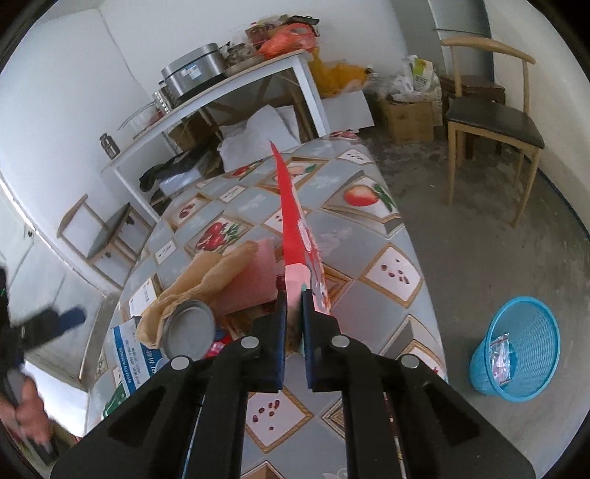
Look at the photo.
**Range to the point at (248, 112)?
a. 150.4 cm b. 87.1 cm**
a

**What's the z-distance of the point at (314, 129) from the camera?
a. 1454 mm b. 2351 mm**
a

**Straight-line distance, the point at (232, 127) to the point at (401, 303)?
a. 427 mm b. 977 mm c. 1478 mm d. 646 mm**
c

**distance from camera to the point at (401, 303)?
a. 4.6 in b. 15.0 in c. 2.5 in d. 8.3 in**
d

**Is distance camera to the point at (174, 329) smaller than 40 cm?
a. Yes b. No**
a

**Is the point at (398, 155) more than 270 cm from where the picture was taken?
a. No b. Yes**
a

